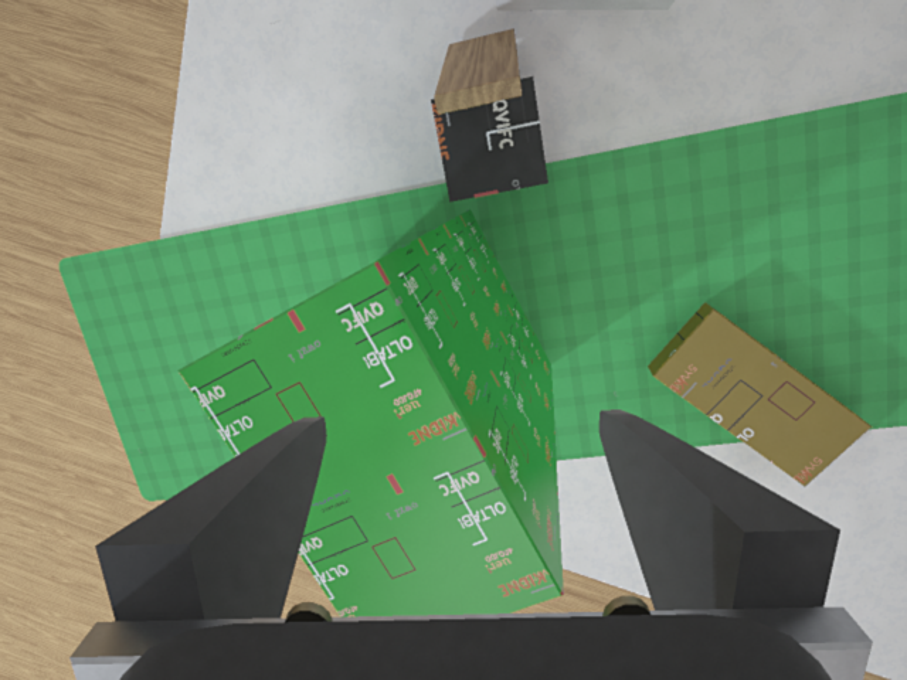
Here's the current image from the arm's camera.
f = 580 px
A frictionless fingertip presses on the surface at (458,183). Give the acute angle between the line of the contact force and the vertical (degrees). 0
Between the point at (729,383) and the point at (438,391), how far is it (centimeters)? 27.0
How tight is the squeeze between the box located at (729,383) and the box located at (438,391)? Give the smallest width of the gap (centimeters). 6.5
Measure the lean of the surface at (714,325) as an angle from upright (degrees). 90
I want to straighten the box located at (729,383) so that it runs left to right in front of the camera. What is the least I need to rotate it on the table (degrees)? 35
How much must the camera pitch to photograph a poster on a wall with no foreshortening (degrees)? 72
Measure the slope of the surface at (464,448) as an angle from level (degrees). 0
